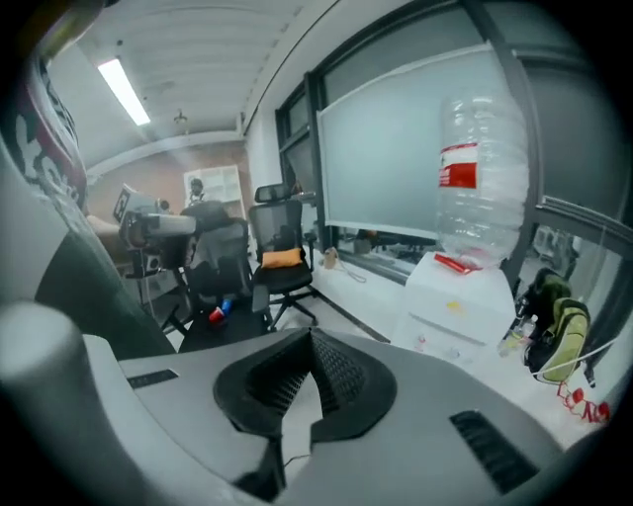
**Question:** Find the distance between point column 322, row 248 and point column 445, row 279. Measure in meters.
**Answer:** 1.52m

**Question:** What's the 3D distance point column 336, row 202 to point column 352, row 134? Measure in meters.
**Answer:** 0.68m

**Question:** I need to know: is point column 322, row 248 over 0.9m from the camera?
**Answer:** Yes

**Question:** So how far away from us is point column 445, row 279 in this picture? Measure in meters.
**Answer:** 0.33m

**Question:** the depth at point column 352, row 134? Measure in meters.
**Answer:** 1.12m

**Question:** So how far is point column 310, row 290 from point column 248, row 280? Measure in meters.
**Answer:** 0.78m

**Question:** Is point column 310, row 290 at a shallower depth than point column 248, row 280?
**Answer:** No

**Question:** Estimate the camera's range to point column 354, row 250. Measure in meters.
**Answer:** 1.77m

